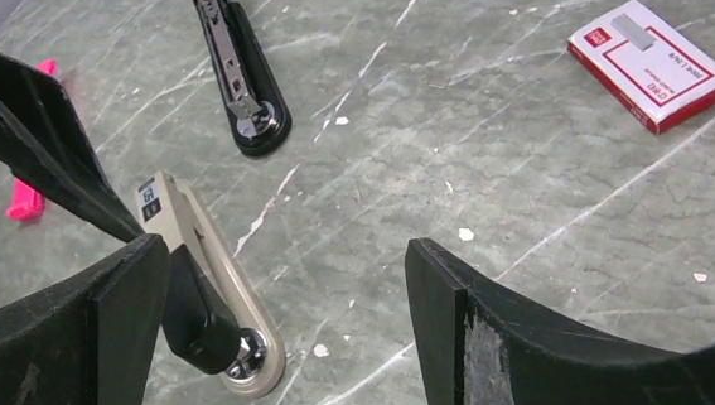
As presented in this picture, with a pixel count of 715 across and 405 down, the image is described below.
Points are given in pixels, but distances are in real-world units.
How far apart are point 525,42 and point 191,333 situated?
0.791ft

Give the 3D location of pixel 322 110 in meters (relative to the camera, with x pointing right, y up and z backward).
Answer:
(-0.024, 0.060, -0.355)

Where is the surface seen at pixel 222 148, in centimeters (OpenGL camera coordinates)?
(-9.4, 3.8, -37.4)

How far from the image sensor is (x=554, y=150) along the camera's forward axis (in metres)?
0.285

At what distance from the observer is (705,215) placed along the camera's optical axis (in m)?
0.248

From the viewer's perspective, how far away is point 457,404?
0.340 ft

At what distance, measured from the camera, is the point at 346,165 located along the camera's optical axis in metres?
0.328

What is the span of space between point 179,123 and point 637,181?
0.991 feet

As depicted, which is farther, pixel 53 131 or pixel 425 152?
pixel 425 152

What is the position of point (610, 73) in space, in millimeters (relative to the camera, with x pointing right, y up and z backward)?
(125, 64, -281)

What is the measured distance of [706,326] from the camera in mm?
230

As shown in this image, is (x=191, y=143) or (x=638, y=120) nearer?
(x=638, y=120)

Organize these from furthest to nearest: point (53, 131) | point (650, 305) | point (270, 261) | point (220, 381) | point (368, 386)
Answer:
point (270, 261) → point (220, 381) → point (368, 386) → point (650, 305) → point (53, 131)

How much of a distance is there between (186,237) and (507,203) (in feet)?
0.558

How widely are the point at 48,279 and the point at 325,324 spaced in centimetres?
22.9

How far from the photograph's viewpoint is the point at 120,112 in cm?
43.6

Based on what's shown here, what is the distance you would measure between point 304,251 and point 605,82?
182 mm

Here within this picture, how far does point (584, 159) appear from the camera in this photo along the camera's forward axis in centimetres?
27.8

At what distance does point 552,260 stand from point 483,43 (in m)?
0.141

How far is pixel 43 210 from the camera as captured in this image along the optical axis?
1.372 ft

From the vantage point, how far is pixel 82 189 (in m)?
0.187

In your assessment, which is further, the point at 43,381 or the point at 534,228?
the point at 534,228

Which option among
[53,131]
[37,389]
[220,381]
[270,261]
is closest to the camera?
[37,389]
